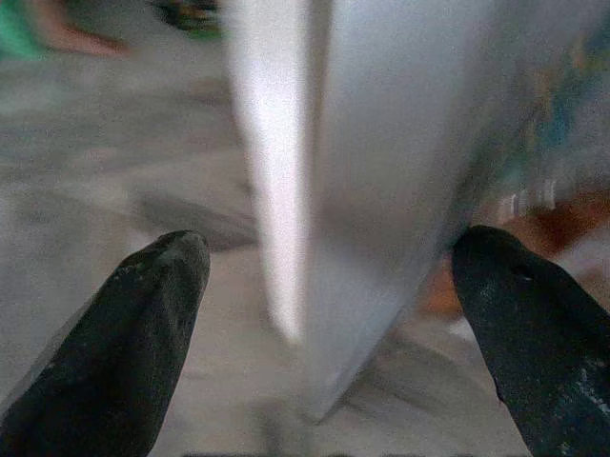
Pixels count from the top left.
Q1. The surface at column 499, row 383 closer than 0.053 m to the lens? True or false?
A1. False.

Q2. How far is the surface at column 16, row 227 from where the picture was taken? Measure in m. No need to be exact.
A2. About 0.88 m from the camera.

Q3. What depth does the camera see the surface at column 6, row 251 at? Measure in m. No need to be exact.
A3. I'd say 0.85 m.

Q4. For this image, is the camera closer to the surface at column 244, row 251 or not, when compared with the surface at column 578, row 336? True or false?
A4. False.

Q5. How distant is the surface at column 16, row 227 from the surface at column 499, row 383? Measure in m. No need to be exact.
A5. My estimate is 1.07 m.

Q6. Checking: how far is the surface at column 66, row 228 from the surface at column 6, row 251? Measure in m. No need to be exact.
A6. Roughly 0.13 m in a straight line.

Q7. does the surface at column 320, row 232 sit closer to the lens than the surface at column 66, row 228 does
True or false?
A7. True.

